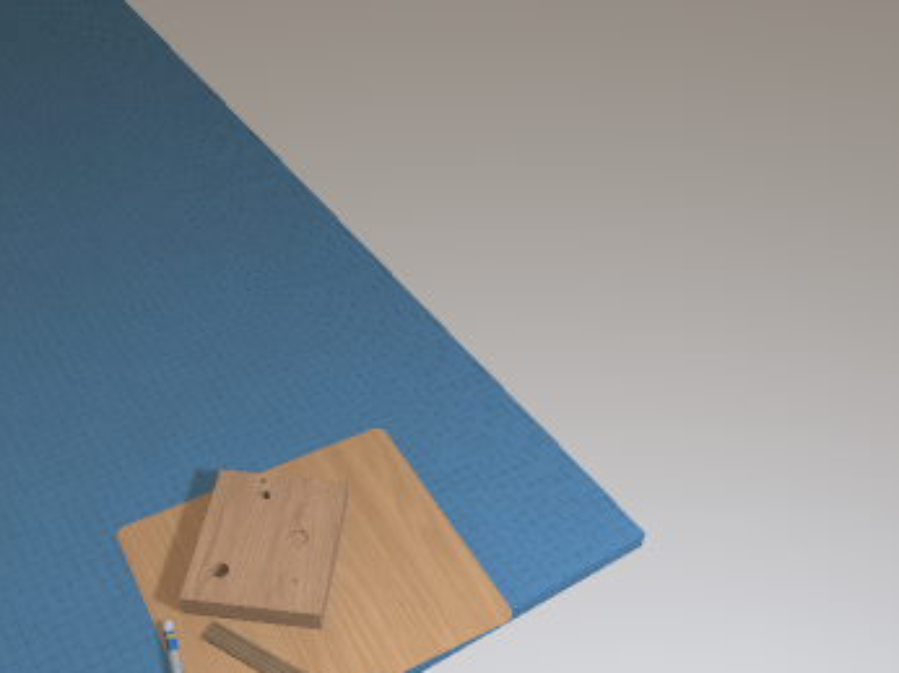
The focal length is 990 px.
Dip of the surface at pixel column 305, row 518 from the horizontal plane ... 2 degrees
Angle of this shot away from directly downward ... 47 degrees
